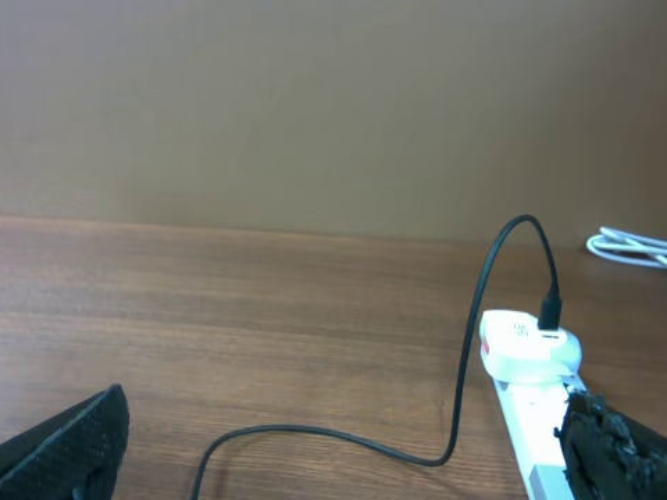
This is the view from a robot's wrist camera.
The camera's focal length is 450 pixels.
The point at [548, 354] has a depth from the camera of 13 inches.
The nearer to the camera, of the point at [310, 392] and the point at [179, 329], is the point at [310, 392].
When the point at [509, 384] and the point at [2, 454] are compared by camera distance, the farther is the point at [509, 384].
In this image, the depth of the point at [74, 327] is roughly 17 inches.
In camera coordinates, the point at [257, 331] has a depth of 17 inches.
